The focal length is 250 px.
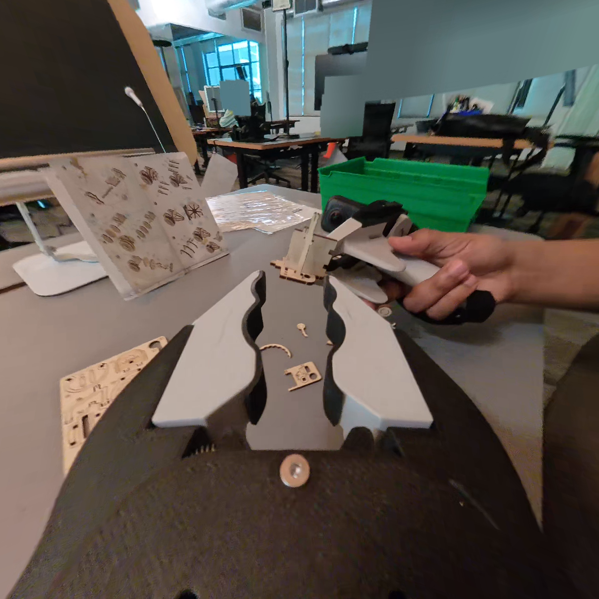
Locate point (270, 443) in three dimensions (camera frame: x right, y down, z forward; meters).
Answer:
(-0.022, 0.107, 0.186)

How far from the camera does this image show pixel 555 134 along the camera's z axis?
4.152 m

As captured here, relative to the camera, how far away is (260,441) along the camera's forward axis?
7.37 inches

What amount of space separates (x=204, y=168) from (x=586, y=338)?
5.474 m

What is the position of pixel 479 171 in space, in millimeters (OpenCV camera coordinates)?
(369, -262, 515)

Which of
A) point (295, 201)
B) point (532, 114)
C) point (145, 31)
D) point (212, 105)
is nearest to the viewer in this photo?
point (145, 31)

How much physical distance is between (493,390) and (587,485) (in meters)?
0.075

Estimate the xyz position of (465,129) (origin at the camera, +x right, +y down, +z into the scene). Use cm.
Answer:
(85.1, -87.1, 128.4)

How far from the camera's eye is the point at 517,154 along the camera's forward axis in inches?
47.54

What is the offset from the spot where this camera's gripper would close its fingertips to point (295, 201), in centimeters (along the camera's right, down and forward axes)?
(-1.0, -25.1, 52.8)

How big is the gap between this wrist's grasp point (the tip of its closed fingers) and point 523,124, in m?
1.682

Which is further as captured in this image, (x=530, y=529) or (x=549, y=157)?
(x=549, y=157)

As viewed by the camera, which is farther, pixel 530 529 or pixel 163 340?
pixel 163 340

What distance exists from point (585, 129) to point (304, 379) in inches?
244.63

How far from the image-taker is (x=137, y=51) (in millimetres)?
354

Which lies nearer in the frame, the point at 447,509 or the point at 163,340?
the point at 447,509

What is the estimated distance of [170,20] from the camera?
487.0cm

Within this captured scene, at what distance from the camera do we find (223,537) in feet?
0.137

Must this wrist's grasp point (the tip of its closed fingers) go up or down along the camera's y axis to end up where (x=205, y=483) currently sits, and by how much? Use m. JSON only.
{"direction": "down", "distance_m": 0.050}

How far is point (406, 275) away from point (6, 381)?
37.7 cm

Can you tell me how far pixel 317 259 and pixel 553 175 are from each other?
2331mm

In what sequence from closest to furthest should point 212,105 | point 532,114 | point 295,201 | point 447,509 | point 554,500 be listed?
point 447,509 → point 554,500 → point 295,201 → point 212,105 → point 532,114

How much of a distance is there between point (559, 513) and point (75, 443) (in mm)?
324

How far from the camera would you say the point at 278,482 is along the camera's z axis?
0.159 feet

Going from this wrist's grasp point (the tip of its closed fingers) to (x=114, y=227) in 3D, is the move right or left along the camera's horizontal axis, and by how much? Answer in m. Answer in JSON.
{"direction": "left", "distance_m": 0.225}

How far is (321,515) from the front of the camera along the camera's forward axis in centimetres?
4.4

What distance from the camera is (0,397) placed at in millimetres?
218
